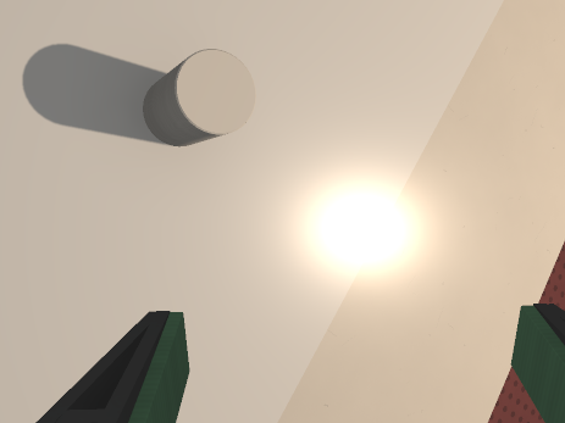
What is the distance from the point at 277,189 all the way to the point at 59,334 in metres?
0.135

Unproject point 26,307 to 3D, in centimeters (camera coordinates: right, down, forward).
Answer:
(-11.8, 4.5, 25.2)

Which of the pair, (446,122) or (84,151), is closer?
(84,151)

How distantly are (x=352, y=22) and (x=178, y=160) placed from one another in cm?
14.1

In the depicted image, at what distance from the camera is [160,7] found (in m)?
0.277

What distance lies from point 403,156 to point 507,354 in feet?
0.590

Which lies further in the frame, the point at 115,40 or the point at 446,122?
the point at 446,122

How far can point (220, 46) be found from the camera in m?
0.292

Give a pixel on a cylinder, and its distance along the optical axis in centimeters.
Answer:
(200, 99), 22.6 centimeters

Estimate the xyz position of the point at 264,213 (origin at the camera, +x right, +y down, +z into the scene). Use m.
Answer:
(-0.010, 0.001, 0.306)

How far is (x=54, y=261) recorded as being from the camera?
0.257m

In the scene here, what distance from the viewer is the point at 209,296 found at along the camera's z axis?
0.292 metres

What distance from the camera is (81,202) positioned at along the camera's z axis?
0.262 m

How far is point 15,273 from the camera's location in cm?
25.0

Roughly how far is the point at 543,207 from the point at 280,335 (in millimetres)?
247

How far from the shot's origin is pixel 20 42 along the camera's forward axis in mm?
249

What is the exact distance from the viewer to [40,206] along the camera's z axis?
10.00 inches
